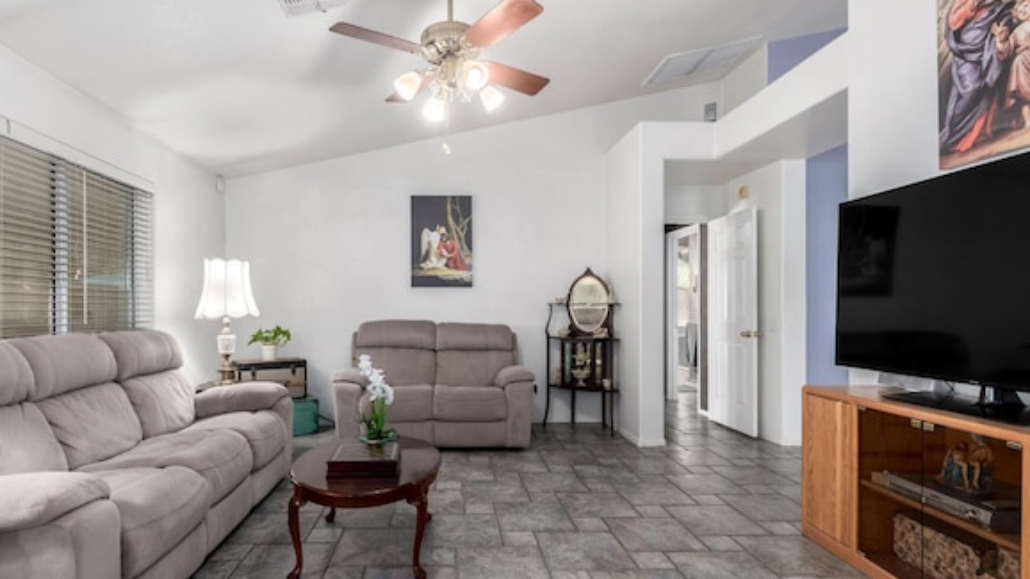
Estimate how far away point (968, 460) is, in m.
1.928
